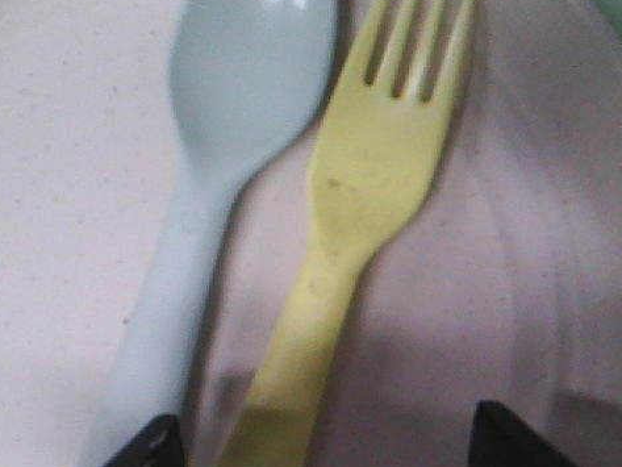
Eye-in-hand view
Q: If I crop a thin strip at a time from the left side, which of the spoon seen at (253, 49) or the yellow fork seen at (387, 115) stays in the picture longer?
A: The yellow fork
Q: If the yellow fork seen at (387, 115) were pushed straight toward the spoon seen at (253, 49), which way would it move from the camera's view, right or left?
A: Left
